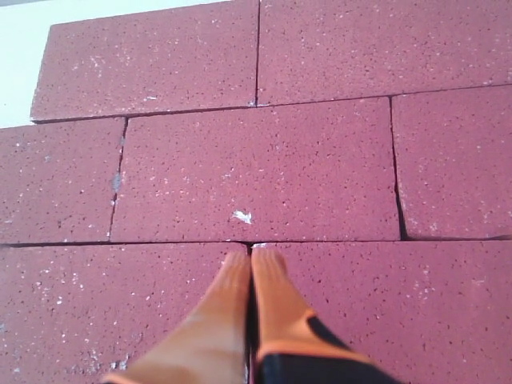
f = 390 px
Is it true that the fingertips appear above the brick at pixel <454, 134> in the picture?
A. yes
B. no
B. no
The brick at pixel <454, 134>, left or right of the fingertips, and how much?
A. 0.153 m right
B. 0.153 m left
A. 0.153 m right
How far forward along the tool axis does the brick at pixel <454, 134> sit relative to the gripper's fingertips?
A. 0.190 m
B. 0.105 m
A. 0.190 m
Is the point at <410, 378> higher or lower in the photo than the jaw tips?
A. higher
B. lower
B. lower
